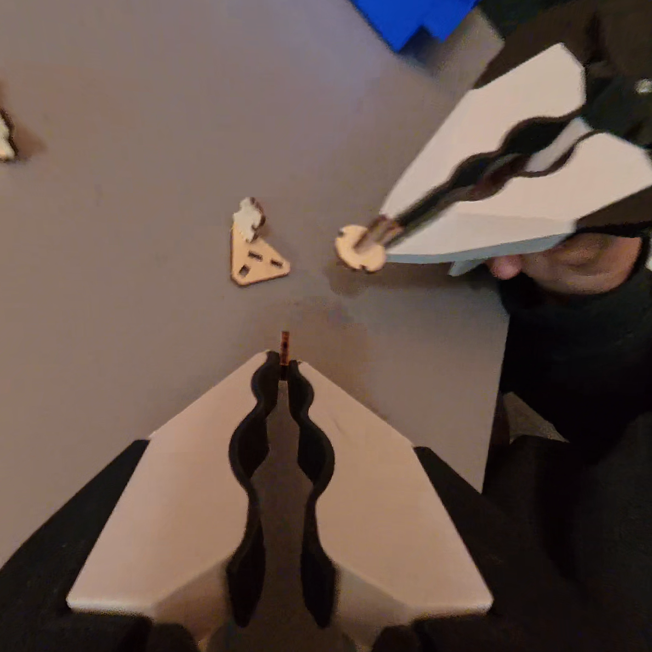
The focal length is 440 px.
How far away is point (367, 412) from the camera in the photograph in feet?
0.34

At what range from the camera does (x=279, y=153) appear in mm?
229

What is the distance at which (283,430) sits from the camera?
161mm

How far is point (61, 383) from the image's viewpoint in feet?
0.40

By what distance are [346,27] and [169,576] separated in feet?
1.14

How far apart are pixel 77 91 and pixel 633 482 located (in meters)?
0.31

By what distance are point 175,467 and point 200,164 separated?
0.15 m

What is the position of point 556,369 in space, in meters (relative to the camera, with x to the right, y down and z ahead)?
(0.159, 0.034, 0.320)

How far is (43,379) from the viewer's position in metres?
0.12

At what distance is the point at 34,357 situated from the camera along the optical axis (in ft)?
0.40

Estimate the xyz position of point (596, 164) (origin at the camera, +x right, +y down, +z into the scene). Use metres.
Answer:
(0.093, -0.053, 0.174)

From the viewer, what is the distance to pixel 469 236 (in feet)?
0.52

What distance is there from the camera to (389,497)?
7.9cm

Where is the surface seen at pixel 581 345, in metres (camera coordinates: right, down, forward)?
(0.164, 0.017, 0.301)

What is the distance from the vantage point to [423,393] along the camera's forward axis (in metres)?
0.22
